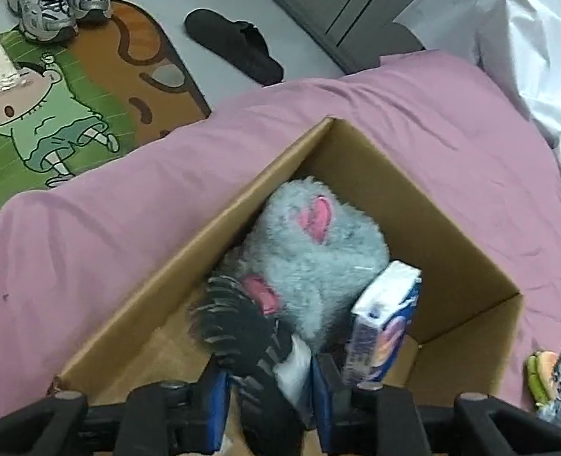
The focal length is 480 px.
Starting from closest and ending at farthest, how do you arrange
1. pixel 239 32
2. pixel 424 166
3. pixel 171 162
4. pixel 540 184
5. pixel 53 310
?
pixel 53 310
pixel 171 162
pixel 424 166
pixel 540 184
pixel 239 32

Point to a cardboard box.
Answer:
(465, 234)

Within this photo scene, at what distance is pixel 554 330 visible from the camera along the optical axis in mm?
392

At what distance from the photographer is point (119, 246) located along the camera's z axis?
248 mm

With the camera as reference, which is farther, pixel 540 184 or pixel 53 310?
pixel 540 184

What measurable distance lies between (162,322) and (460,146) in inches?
14.50

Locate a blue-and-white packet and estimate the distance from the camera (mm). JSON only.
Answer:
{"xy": [382, 323], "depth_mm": 213}

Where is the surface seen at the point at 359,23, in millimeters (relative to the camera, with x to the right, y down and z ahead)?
(223, -580, 1251)

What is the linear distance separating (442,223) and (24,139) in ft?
2.46

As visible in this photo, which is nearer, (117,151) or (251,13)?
(117,151)

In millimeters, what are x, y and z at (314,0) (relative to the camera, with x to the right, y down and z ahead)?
(103, -683, 1314)

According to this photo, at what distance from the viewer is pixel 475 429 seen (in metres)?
0.08

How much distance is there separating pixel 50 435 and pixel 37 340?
0.15 meters

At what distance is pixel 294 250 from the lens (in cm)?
22.1

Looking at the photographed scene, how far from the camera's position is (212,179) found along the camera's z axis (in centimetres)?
30.3

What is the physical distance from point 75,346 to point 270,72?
3.315ft

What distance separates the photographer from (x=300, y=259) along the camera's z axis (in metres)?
0.22

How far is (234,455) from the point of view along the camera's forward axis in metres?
0.22

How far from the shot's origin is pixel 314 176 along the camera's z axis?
0.27 metres
